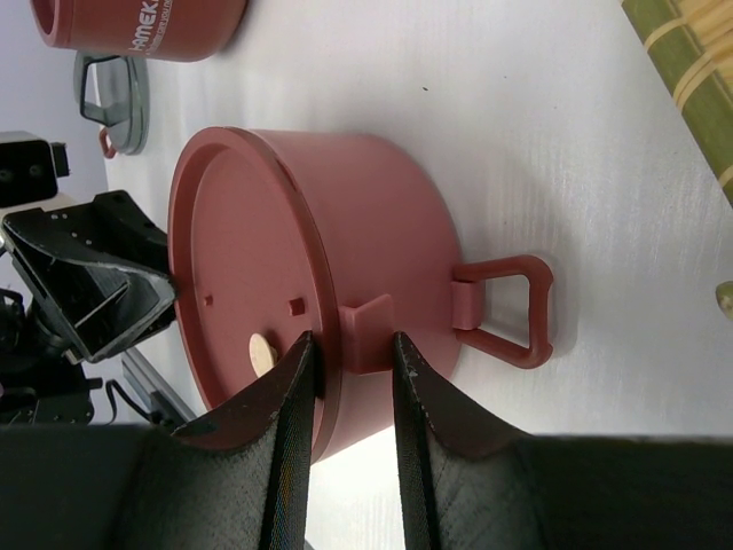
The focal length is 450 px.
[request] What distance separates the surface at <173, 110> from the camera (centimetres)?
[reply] The camera is 39.5 cm from the surface at <173, 110>.
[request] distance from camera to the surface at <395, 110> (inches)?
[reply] It's 7.5 in away.
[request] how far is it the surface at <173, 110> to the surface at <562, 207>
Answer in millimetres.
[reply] Roughly 367 mm in a straight line.
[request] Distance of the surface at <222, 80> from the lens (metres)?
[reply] Close to 0.314 m.
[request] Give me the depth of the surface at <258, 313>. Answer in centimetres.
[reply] That's 18.8 cm.
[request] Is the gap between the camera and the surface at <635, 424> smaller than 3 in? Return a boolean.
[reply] False
